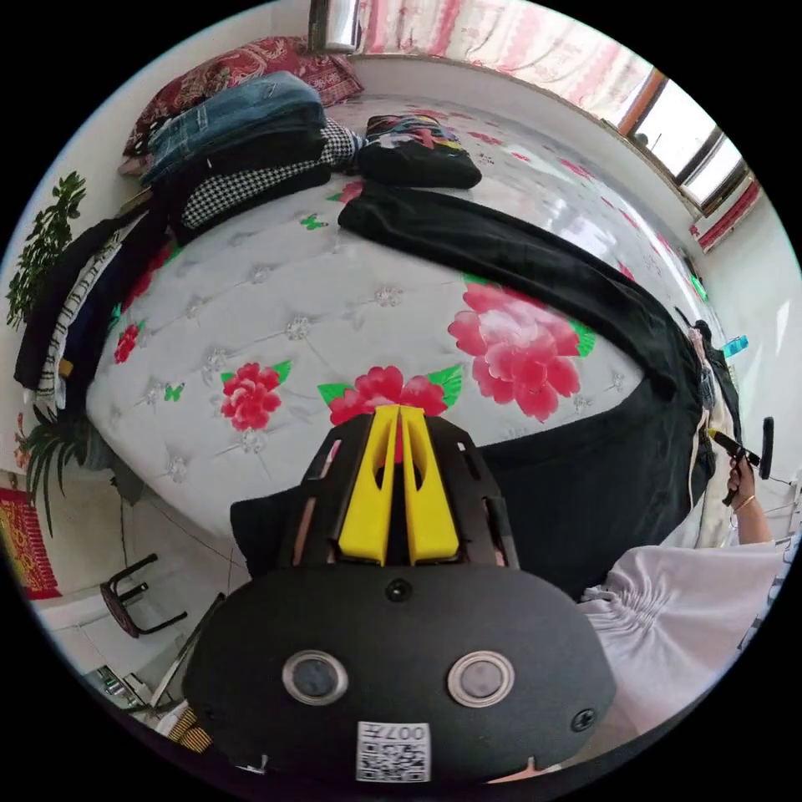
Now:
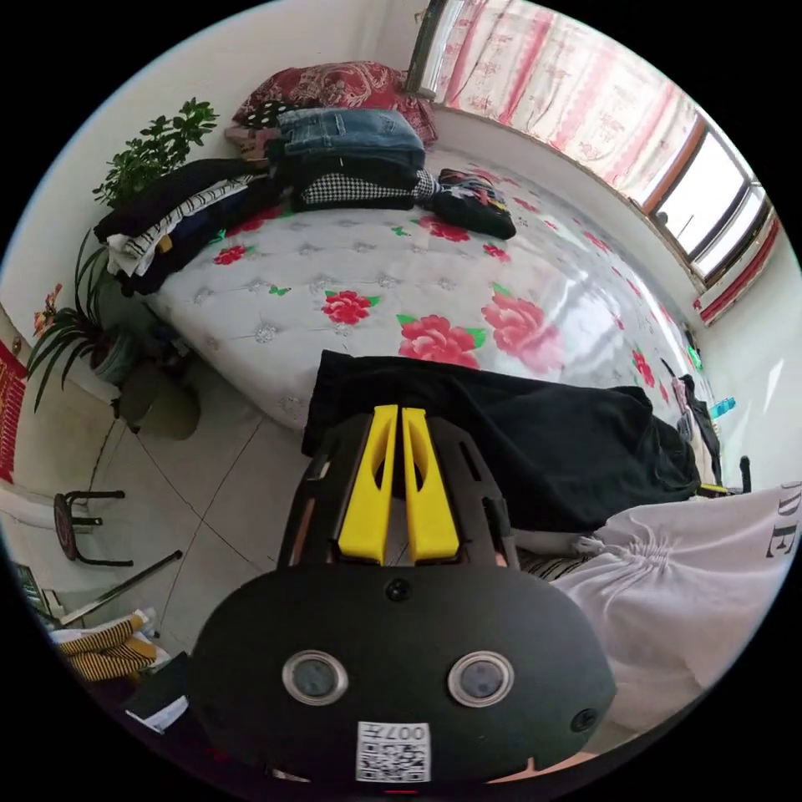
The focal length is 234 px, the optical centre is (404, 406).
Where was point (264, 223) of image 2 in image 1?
[153, 277]
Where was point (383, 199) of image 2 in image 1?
[286, 182]
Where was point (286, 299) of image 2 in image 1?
[183, 405]
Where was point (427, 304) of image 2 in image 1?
[363, 349]
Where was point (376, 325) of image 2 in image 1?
[293, 418]
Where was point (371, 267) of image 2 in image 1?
[274, 306]
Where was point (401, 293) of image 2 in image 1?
[321, 341]
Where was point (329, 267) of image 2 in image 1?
[220, 328]
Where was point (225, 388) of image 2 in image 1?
hidden
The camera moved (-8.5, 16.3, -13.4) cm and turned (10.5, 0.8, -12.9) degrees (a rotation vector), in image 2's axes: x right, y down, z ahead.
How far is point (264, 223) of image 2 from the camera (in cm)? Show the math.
Same point in image 1: (153, 277)
Lens distortion: too large to triangulate
Estimated depth ≈ 44.2 cm
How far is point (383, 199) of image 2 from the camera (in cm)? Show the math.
Same point in image 1: (286, 182)
Lens distortion: too large to triangulate
Estimated depth ≈ 51.4 cm
